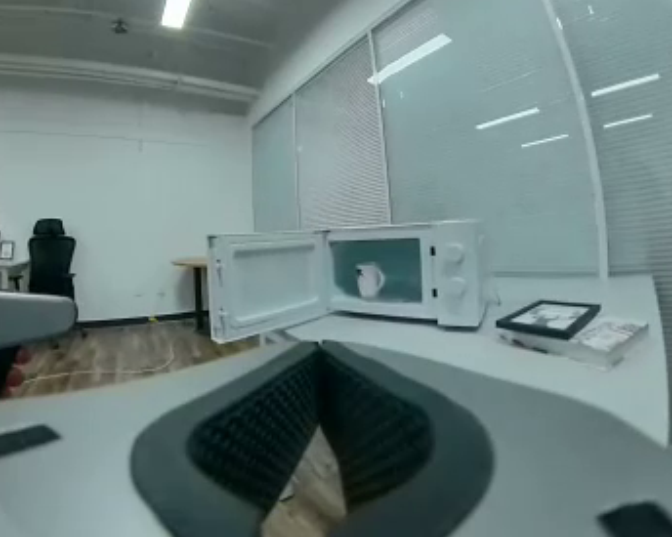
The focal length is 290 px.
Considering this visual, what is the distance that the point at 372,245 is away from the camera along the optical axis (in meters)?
0.839

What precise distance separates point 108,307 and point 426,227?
11.039 feet

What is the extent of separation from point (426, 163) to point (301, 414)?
5.214 feet

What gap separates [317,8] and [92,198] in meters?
3.063

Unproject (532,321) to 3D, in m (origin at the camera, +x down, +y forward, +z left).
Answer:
(0.118, 0.544, -0.387)

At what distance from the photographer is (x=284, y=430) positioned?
9.2 centimetres

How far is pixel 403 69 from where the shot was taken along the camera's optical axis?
1.475 m

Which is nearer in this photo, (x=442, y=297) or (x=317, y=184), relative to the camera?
(x=442, y=297)

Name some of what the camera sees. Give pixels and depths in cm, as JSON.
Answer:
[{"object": "cup", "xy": [372, 282], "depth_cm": 87.3}]

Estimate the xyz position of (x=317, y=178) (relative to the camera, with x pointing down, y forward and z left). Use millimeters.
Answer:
(-733, 2331, 150)

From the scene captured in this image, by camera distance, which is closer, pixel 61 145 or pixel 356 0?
pixel 356 0

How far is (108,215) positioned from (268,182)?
1.833 m

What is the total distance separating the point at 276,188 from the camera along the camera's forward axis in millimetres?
2955

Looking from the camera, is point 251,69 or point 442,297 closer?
point 442,297

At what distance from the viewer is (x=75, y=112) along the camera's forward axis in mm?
2294

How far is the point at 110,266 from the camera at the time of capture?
270.9cm

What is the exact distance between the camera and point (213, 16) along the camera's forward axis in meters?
2.450

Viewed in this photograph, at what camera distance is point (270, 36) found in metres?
2.724
